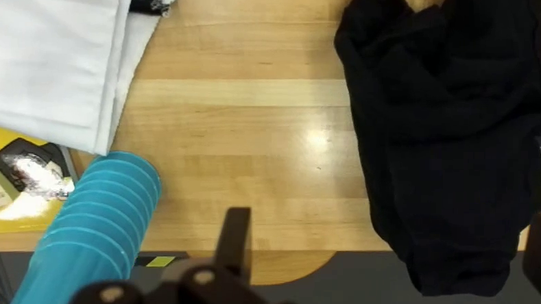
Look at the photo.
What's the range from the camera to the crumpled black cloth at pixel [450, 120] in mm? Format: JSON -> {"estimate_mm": 340}
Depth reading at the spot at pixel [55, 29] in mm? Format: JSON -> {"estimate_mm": 418}
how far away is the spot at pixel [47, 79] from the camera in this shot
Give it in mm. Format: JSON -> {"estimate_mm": 441}
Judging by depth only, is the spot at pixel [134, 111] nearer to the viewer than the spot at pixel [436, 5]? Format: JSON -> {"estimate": false}
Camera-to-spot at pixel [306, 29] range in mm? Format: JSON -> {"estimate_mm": 435}
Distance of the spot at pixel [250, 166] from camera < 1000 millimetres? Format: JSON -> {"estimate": true}
